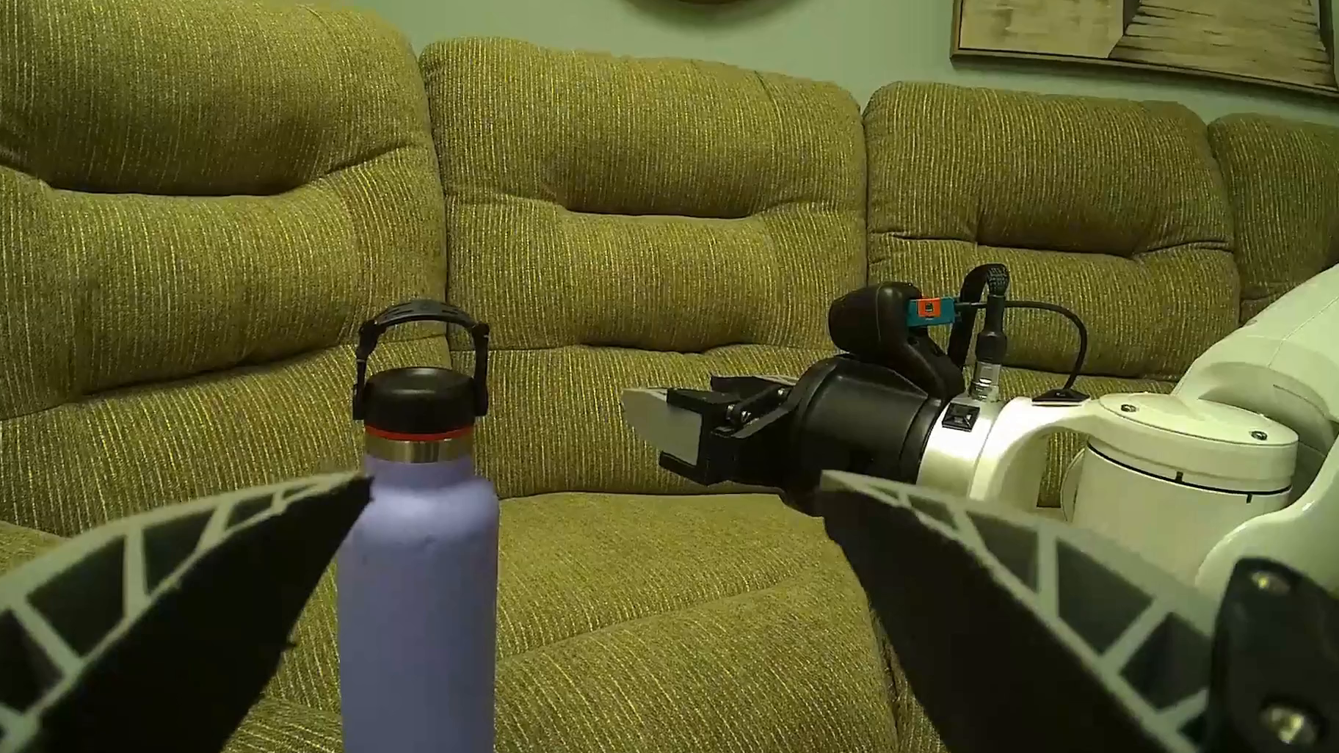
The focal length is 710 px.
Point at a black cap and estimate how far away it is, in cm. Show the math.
Pixel: (406, 402)
Opposite edges: (361, 401), (477, 401)
Apparent span = 477 − 361 = 116 px
Actual span ≈ 4.7 cm
Depth = focal length × actual span / apparent span = 710 × 4.7 / 116 = 28.8 cm
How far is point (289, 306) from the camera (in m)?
0.769
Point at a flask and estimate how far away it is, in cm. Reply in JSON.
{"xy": [419, 548], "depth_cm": 28.6}
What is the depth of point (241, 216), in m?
0.765
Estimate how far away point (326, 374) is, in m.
0.798
